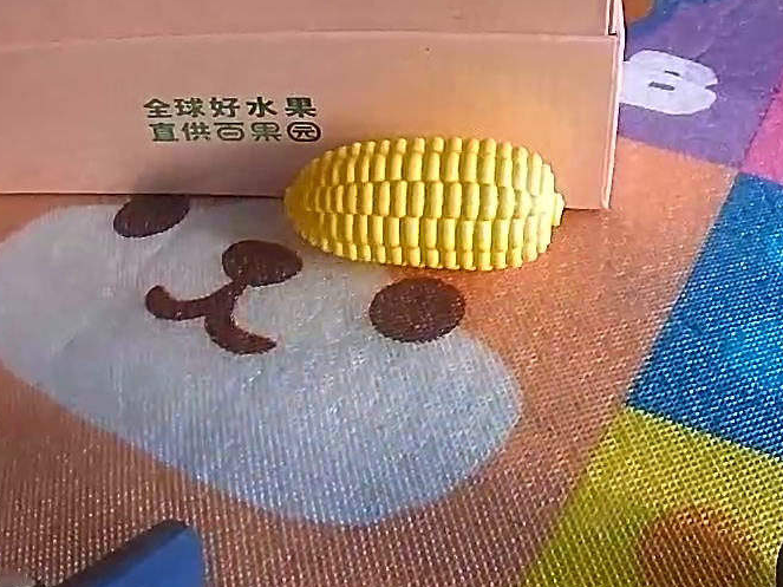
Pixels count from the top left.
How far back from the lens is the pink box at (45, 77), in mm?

211 mm

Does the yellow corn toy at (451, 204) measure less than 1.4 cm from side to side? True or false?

False

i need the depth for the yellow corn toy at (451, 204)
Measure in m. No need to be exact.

0.20 m

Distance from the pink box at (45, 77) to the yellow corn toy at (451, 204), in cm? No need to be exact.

12 cm

